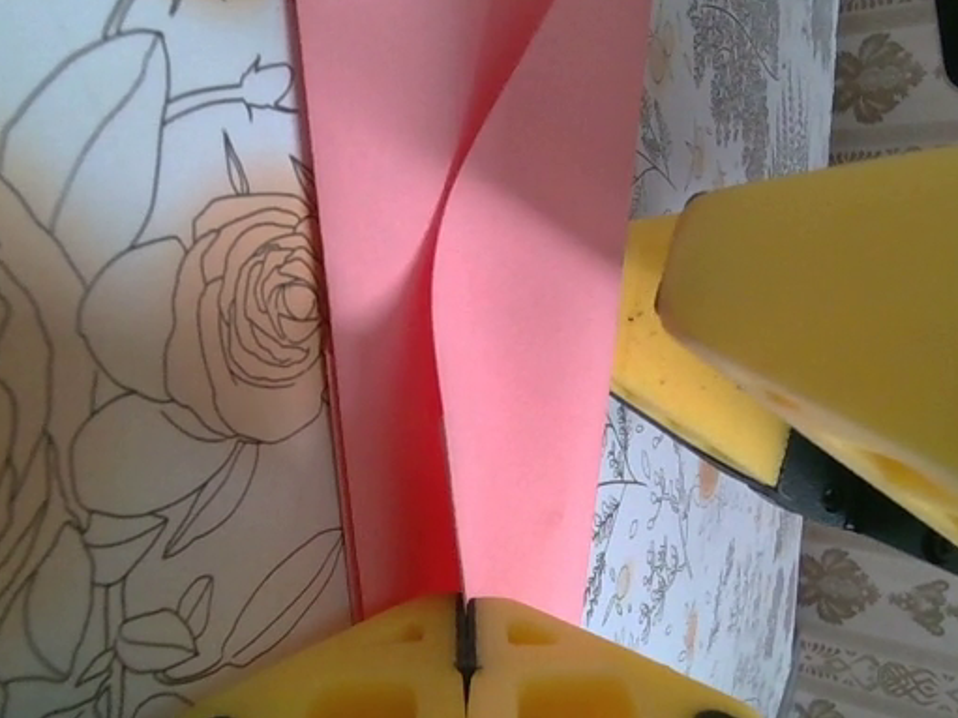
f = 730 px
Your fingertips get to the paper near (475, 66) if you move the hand 1 mm right, 66 mm up and 34 mm forward.
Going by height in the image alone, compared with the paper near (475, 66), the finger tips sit lower.
